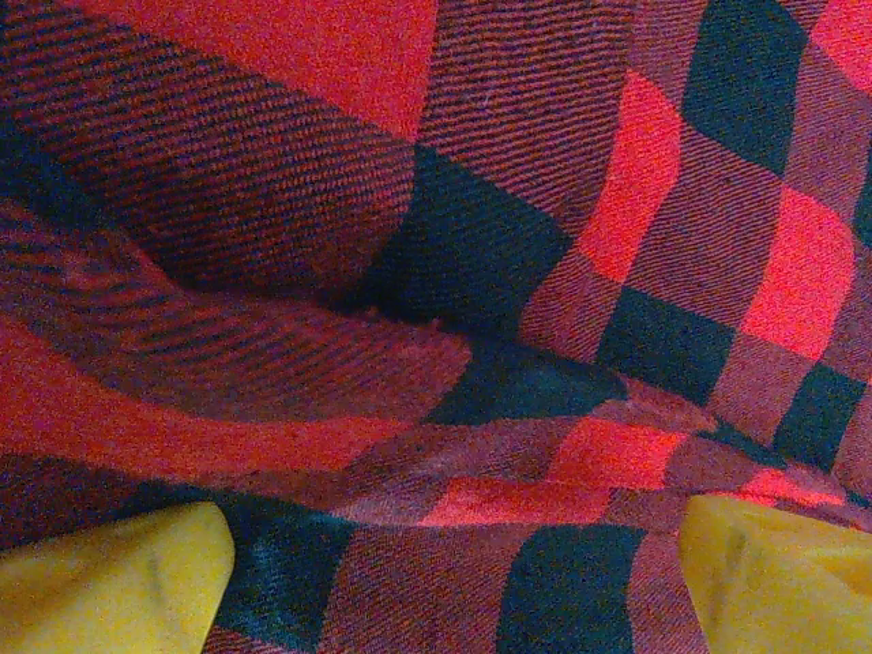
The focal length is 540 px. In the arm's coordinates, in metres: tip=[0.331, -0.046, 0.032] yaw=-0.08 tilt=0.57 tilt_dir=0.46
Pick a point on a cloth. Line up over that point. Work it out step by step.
Cloth: pixel (446, 286)
Going straight down, the gripper lands at: (429, 510)
Error right in the picture ~ 0.006 m
Error up in the picture ~ 0.042 m
Picture right, in the arm's axes = (cos(yaw), sin(yaw)) = (cos(-0.08), sin(-0.08)) = (0.997, -0.080)
Picture up, in the arm's axes = (-sin(yaw), cos(yaw)) = (0.080, 0.997)
Move = error right * picture right + error up * picture up = 0.006 * (0.997, -0.080) + 0.042 * (0.080, 0.997) = (0.009, 0.041) m
New position = tip + move = (0.331, -0.046) + (0.009, 0.041) = (0.340, -0.005) m
Distance to move = sqrt(0.009**2 + 0.041**2) = 0.042 m
Lined up before moving (within 0.02 m)? 0.042 >= 0.02, so no
